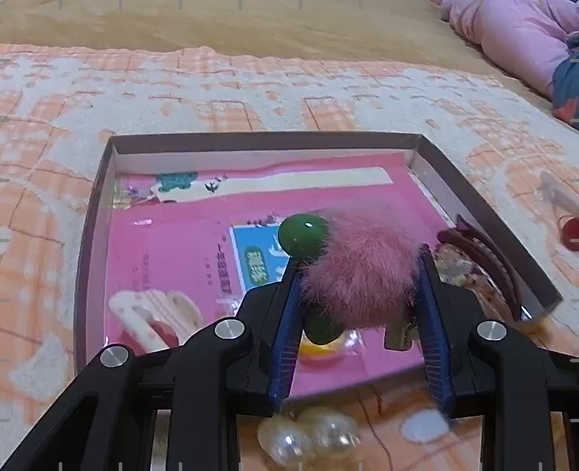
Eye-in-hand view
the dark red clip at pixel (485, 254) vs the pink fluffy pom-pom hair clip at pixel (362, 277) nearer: the pink fluffy pom-pom hair clip
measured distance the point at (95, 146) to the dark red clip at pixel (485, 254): 35.8 centimetres
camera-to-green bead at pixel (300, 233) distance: 10.1 centimetres
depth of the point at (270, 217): 30.6 centimetres
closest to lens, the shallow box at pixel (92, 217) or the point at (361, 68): the shallow box at pixel (92, 217)
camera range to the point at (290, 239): 10.3 centimetres
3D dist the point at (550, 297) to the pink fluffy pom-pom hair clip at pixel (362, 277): 22.0 centimetres
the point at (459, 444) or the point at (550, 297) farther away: the point at (550, 297)
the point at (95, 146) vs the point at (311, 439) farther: the point at (95, 146)
